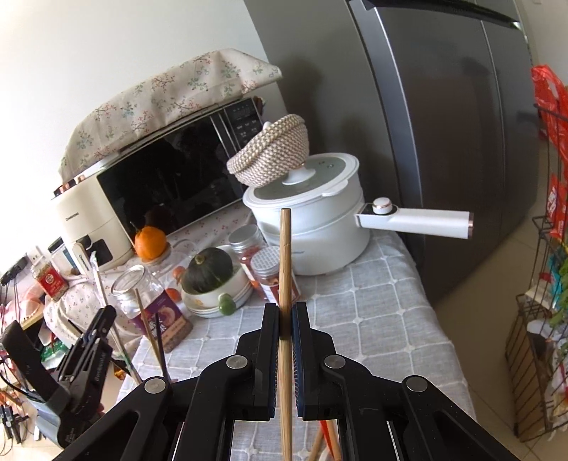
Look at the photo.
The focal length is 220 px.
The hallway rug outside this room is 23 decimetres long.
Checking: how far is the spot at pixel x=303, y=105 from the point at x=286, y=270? approx. 783 millimeters
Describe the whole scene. The view is tilted and shows a table with a grey checked cloth, holding a white pot with a long handle, a woven basket, jars, a dark green squash and a microwave. A large dark grey refrigerator stands behind it, and a wire rack with red plastic bags is on the right. In the foreground, black gripper jaws hold an upright wooden stick, and another black robotic arm is at the left.
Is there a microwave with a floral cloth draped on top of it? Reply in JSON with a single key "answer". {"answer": "yes"}
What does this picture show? A black gripper holds a thin wooden stick over a cloth-covered table crowded with kitchen items, including a white electric pot and a microwave.
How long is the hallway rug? The hallway rug is 23 decimetres long.
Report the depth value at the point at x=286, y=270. approx. 133 millimeters
